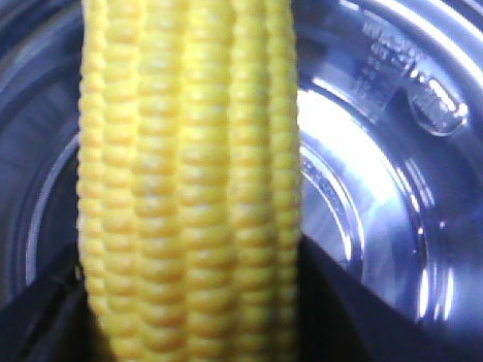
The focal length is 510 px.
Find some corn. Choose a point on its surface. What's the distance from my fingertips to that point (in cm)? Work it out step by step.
Where the fingertips would meet: pixel (192, 278), depth ≈ 11.7 cm
Corn: pixel (188, 187), depth ≈ 8.2 cm
Forward = object depth - fingertip depth = 8.2 - 11.7 = -3.5 cm
Right of the fingertips ≈ -0.2 cm
Down from the fingertips ≈ -2.4 cm
Total distance = √(forward² + right² + down²) = √((-3.5)² + (-0.2)² + (-2.4)²) = 4.2 cm
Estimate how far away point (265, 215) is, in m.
0.085
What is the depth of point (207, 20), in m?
0.084
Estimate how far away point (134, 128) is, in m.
0.085
